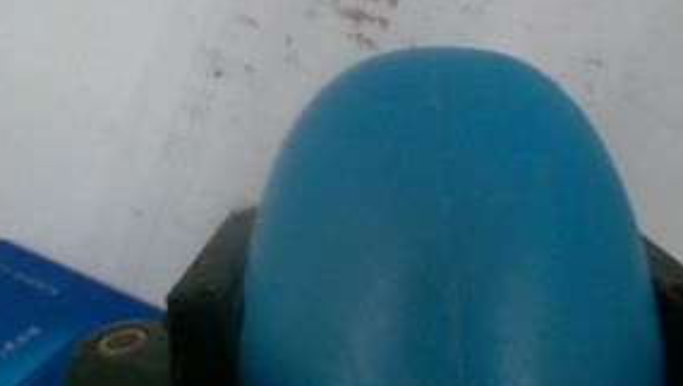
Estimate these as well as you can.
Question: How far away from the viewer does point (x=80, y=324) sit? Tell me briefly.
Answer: From the lens, point (x=80, y=324) is about 27.1 cm away.

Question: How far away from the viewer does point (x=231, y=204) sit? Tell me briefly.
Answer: From the lens, point (x=231, y=204) is about 29.2 cm away.

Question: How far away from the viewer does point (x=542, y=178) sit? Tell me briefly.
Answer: From the lens, point (x=542, y=178) is about 7.6 cm away.

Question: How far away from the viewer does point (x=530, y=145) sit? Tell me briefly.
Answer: From the lens, point (x=530, y=145) is about 8.0 cm away.

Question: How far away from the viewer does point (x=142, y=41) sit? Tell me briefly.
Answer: From the lens, point (x=142, y=41) is about 27.9 cm away.

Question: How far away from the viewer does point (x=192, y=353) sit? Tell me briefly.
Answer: From the lens, point (x=192, y=353) is about 7.5 cm away.

